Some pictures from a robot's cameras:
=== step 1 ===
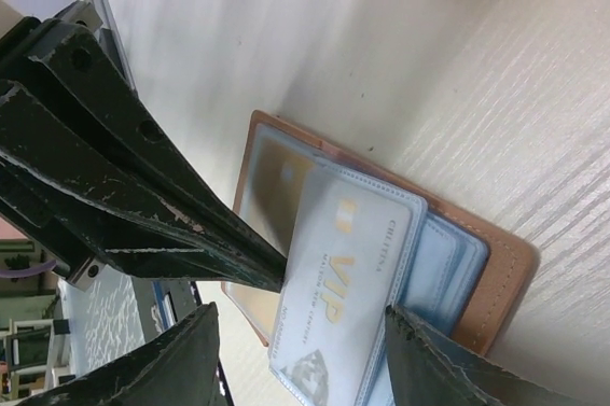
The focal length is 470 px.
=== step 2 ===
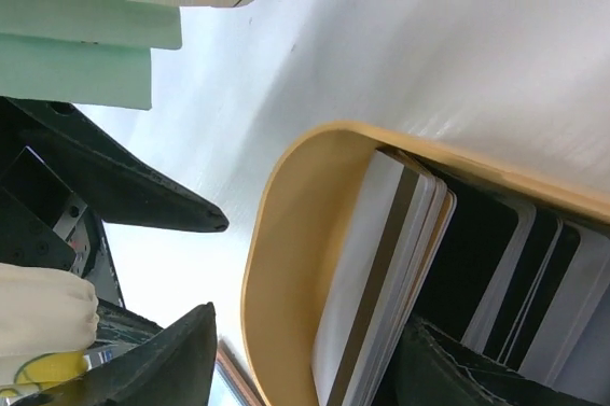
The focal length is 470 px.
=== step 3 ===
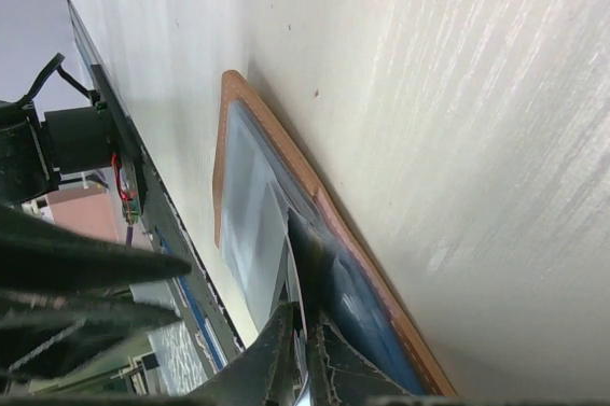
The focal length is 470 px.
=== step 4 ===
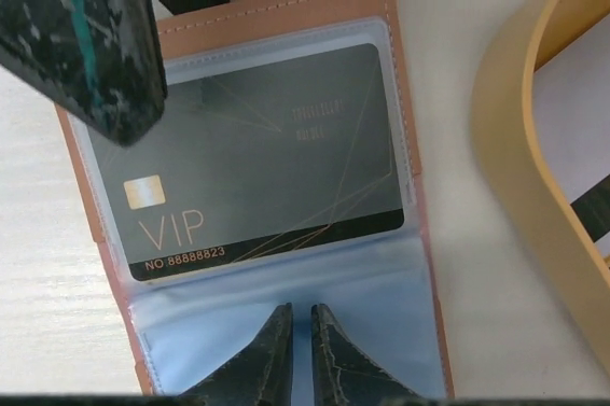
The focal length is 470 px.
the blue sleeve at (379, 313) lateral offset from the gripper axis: 2.5 centimetres right
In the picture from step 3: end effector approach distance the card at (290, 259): 1.2 centimetres
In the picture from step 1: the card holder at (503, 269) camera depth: 12.6 centimetres
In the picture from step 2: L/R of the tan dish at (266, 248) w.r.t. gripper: left
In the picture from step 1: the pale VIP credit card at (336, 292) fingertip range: 2.7 centimetres
